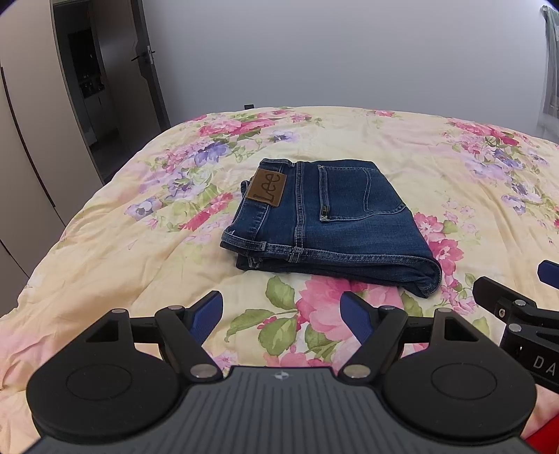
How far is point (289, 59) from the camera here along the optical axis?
5.351 ft

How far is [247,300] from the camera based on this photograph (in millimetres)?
308

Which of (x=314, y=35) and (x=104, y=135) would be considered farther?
(x=104, y=135)

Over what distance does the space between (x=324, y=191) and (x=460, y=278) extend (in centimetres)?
25.0

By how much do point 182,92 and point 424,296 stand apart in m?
2.45

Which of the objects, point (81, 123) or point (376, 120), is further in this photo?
point (81, 123)

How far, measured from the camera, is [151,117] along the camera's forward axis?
188.7 cm

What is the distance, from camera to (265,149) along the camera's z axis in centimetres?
59.7

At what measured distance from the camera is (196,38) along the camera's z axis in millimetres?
1634

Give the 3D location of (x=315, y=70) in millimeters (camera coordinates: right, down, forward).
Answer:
(261, -1193, 1639)

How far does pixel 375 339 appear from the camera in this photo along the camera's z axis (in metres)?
0.07

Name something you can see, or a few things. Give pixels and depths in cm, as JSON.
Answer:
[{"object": "floral bedspread", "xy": [140, 244], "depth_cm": 37.8}]

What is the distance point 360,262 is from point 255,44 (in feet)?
6.51

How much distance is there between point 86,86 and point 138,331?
482.4cm

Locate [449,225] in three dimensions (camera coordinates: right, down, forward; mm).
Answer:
(281, -12, 369)

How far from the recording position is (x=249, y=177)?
1.671ft

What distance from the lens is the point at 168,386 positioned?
51 millimetres

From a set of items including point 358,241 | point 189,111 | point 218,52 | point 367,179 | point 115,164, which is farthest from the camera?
point 115,164
